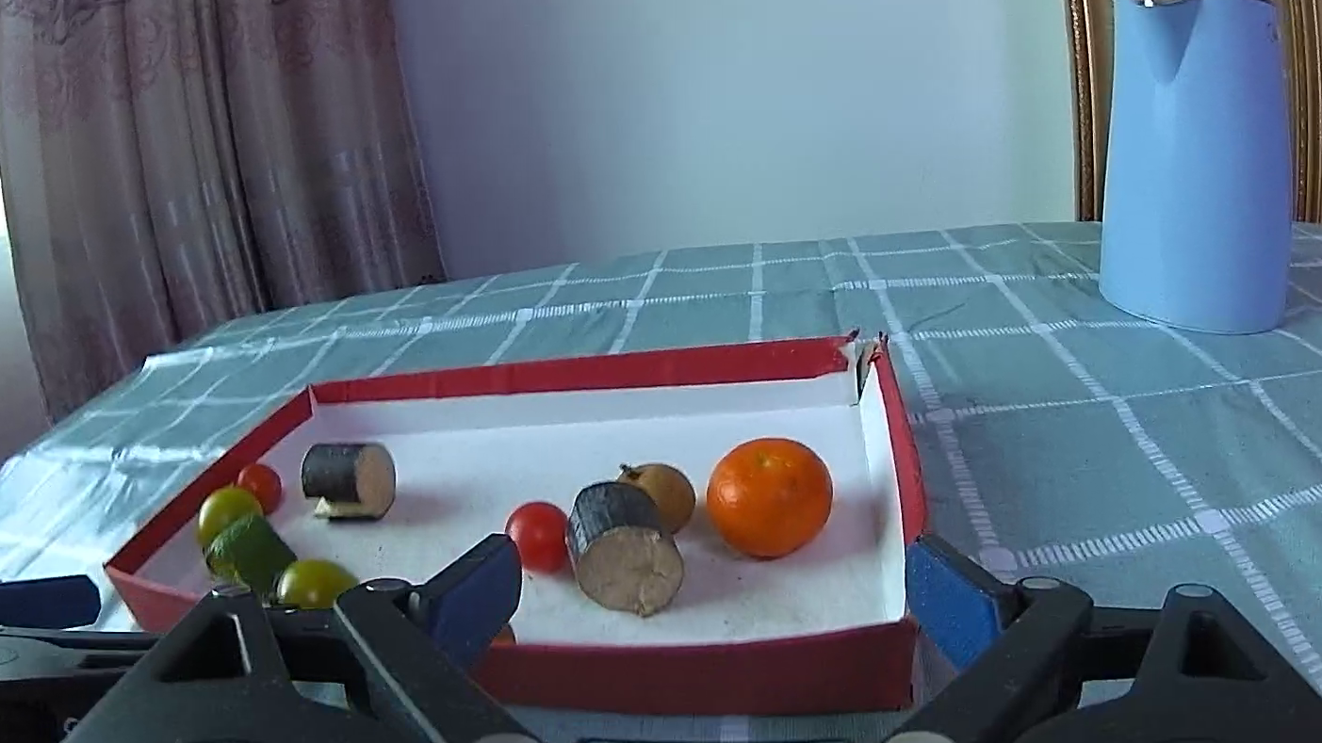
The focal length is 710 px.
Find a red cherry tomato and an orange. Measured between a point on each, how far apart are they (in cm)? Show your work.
Red cherry tomato: at (535, 524), depth ≈ 24.5 cm
Orange: at (771, 486), depth ≈ 23.5 cm
Offset across the image ≈ 8.5 cm
Depth offset = 24.5 - 23.5 = 1.0 cm
Distance = sqrt(offset across the image^2 + depth offset^2) = sqrt(8.5^2 + 1.0^2) = 8.6 cm
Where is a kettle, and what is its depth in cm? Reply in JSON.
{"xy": [1195, 251], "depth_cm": 36.6}
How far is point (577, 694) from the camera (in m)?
0.179
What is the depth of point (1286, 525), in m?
0.199
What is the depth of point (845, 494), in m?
0.272
